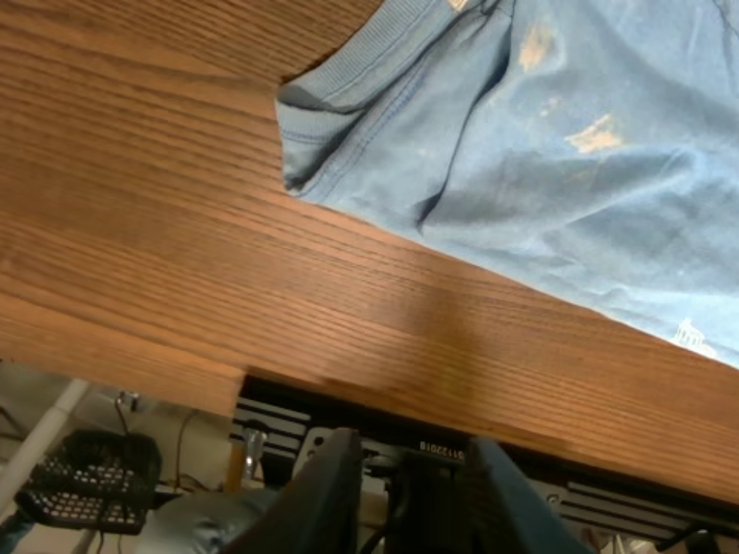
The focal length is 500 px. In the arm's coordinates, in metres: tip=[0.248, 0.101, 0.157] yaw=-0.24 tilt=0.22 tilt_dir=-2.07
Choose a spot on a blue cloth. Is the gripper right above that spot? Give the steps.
Blue cloth: at (638, 151)
Where the gripper would land: (436, 126)
Offset right in the picture ≈ 0.092 m
Offset up in the picture ≈ -0.008 m
Picture right, in the arm's axes = (cos(yaw), sin(yaw)) = (cos(-0.24), sin(-0.24)) = (0.971, -0.238)
Picture up, in the arm's axes = (-sin(yaw), cos(yaw)) = (0.238, 0.971)
Move = offset right · picture right + offset up · picture up = 0.092 · (0.971, -0.238) + (-0.008) · (0.238, 0.971) = (0.087, -0.030) m
Goal = tip + move = (0.248, 0.101) + (0.087, -0.030) = (0.335, 0.071) m
Distance to move = √(0.087² + (-0.030)²) = 0.092 m
Lined up (within 0.02 m)? 0.092 ≥ 0.02, so no
